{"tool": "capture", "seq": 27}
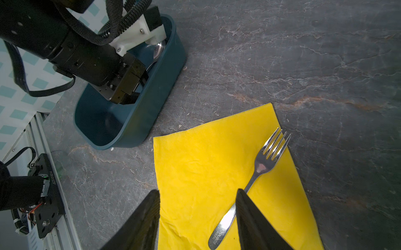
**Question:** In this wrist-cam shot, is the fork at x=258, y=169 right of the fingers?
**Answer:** yes

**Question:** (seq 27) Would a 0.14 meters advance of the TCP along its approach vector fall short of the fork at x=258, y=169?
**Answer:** no

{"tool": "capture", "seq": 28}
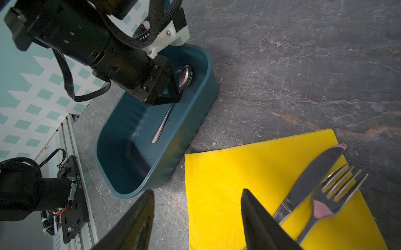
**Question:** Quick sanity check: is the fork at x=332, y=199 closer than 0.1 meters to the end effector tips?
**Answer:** no

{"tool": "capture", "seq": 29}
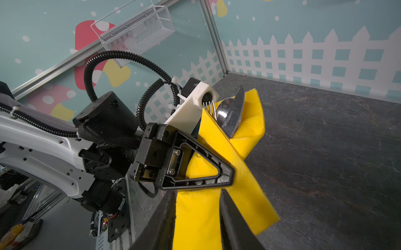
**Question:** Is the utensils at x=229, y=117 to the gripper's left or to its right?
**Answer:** right

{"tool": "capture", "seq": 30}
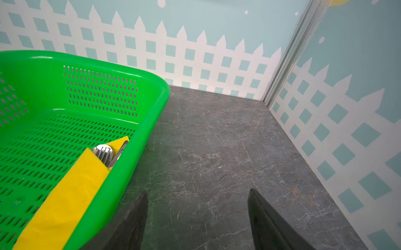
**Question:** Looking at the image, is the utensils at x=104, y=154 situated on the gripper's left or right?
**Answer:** Left.

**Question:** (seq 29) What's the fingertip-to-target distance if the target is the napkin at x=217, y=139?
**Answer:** 0.073 meters away.

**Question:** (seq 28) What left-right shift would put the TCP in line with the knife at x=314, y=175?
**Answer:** Something like 0.135 meters right.

